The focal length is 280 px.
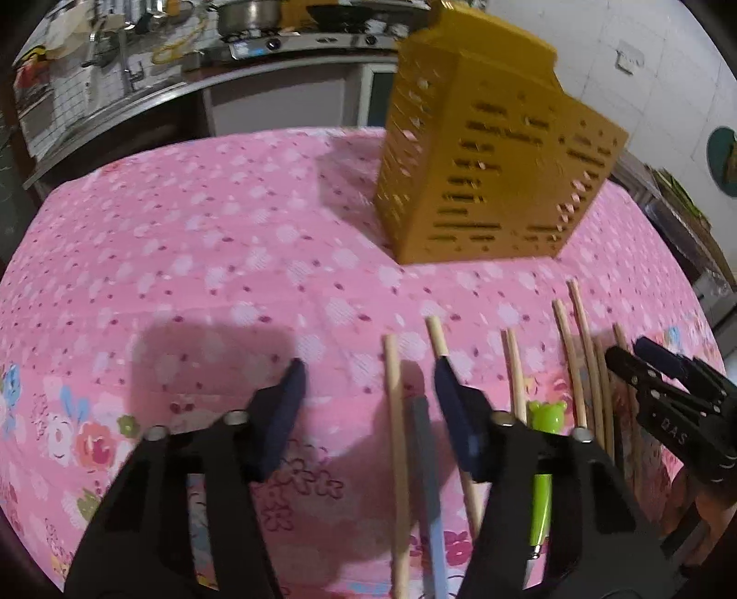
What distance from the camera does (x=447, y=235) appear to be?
0.542ft

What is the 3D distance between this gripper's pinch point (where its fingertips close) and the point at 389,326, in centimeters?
2.9

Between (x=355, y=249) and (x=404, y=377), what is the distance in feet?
0.281

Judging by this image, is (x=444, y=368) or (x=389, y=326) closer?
(x=444, y=368)

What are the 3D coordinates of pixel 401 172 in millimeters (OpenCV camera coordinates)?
(20, -71, 156)

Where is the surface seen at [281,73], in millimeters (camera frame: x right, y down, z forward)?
(-289, -730, 703)

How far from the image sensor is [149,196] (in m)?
0.194

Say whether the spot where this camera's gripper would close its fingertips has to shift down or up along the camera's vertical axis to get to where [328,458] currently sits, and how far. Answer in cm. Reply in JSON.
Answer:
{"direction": "down", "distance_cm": 3.7}

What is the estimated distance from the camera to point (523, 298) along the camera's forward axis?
6.87 inches

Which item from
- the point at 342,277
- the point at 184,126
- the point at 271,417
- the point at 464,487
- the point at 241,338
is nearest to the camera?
the point at 271,417

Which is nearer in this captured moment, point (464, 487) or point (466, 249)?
point (464, 487)

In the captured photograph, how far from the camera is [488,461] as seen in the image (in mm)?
65

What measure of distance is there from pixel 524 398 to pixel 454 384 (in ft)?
0.238

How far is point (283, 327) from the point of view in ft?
0.467

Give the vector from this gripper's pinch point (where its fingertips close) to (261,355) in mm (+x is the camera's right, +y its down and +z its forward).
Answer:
(-52, -4, 1)

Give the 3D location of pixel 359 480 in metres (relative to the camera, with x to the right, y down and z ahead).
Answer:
(-0.004, 0.081, 0.104)

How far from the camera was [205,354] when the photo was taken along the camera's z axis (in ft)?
0.416

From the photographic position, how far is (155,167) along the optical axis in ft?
0.740

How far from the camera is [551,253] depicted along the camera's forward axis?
20.3cm

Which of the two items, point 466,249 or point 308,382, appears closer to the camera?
point 308,382

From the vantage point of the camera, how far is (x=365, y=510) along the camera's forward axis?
96mm

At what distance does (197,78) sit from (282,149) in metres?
0.713

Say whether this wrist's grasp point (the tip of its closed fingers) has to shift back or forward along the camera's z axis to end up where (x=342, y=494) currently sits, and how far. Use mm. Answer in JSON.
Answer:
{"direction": "back", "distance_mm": 31}

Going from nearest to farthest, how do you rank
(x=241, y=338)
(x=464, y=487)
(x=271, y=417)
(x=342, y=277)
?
(x=271, y=417) → (x=464, y=487) → (x=241, y=338) → (x=342, y=277)

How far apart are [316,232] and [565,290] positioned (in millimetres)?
193

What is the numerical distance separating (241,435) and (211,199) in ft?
0.649
